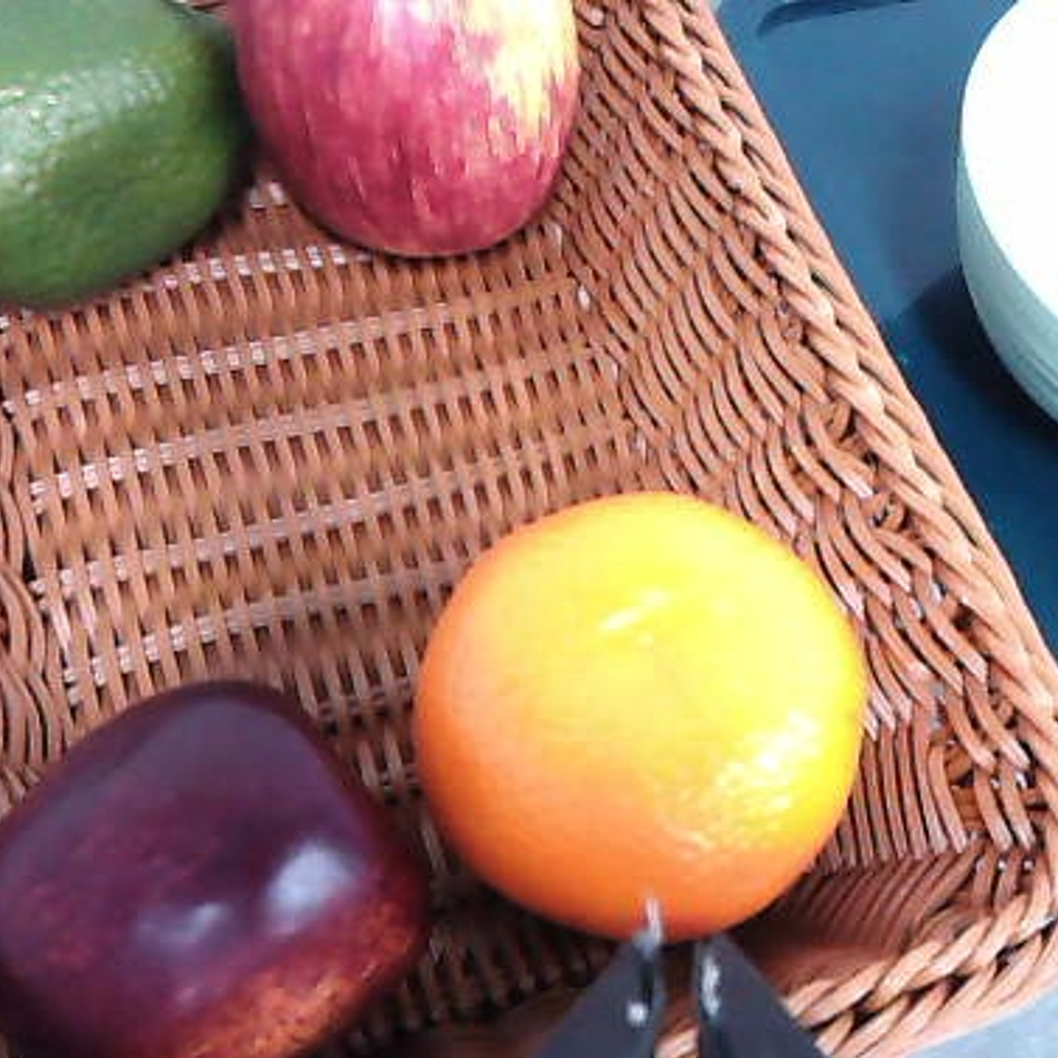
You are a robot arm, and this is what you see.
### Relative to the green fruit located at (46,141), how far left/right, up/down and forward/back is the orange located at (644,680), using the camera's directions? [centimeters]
Right 11.6 centimeters, down 10.2 centimeters and back 4.8 centimeters

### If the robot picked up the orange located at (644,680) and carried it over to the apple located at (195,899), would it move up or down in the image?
Down

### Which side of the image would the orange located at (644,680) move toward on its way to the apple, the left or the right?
Left

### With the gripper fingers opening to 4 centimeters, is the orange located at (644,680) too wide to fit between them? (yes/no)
Yes

